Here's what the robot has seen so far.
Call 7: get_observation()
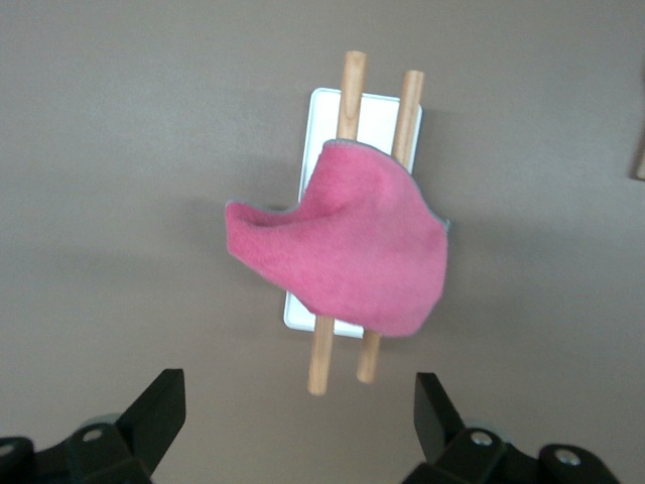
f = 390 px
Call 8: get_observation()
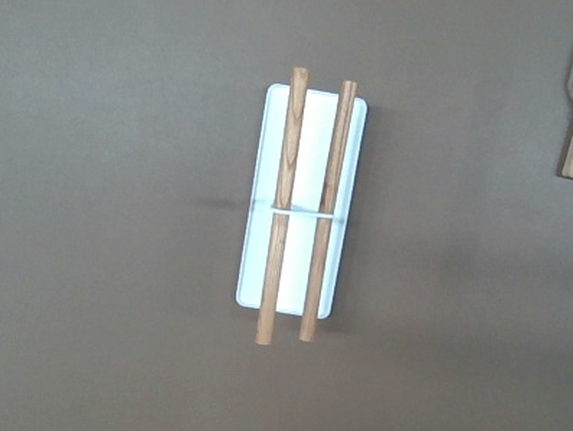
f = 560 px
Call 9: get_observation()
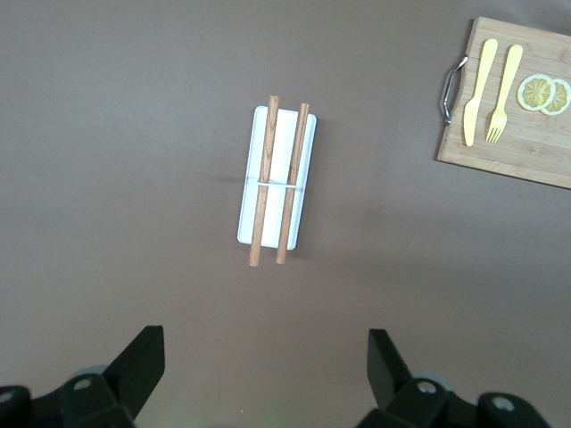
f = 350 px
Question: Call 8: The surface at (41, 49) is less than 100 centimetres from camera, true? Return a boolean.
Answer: true

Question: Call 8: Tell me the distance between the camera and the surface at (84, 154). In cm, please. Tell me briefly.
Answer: 62.0 centimetres.

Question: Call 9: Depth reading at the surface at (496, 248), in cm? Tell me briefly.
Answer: Estimated at 64.6 centimetres.

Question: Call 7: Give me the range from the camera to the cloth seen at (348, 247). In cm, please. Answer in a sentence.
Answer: I'd estimate 25.6 centimetres.

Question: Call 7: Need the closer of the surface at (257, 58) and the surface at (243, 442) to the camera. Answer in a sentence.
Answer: That would be the surface at (257, 58).

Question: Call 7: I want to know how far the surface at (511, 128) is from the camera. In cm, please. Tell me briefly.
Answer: Depth: 38.2 centimetres.

